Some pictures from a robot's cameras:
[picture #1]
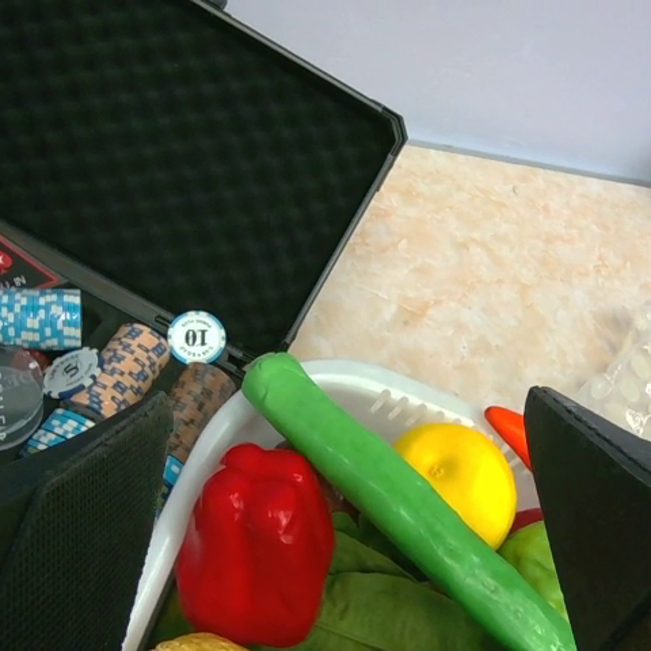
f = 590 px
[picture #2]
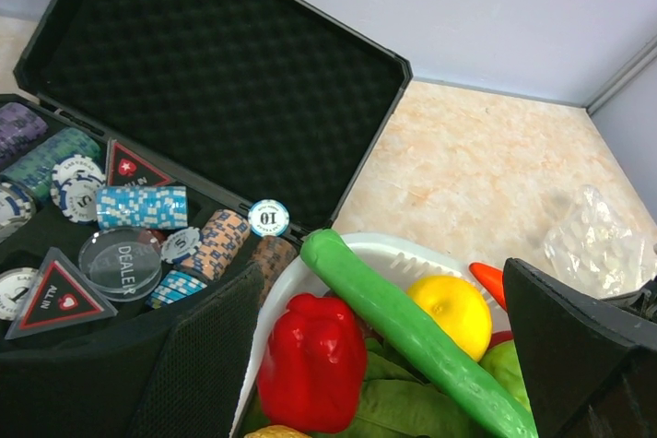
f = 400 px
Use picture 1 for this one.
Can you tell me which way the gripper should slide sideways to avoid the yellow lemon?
left
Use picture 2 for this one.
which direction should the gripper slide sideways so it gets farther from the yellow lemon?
left
